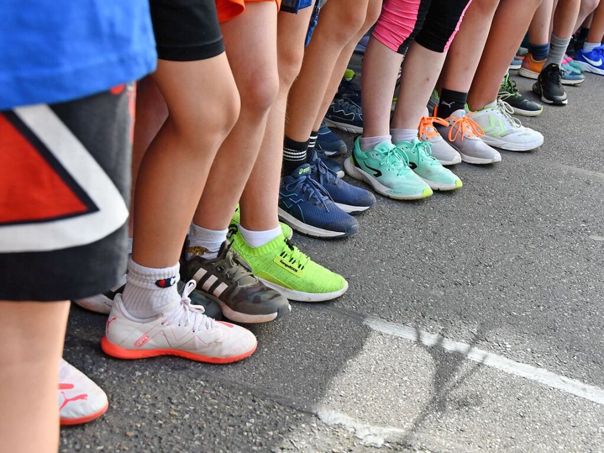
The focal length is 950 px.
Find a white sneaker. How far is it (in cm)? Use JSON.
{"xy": [176, 335], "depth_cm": 146.2}
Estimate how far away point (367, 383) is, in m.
1.527
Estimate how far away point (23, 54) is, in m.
0.944
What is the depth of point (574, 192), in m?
2.469
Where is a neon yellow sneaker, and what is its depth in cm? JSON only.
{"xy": [290, 270], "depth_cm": 168.9}
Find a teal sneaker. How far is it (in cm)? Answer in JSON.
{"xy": [387, 171], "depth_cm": 220.1}
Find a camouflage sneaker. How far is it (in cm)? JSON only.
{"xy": [236, 287], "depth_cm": 157.4}
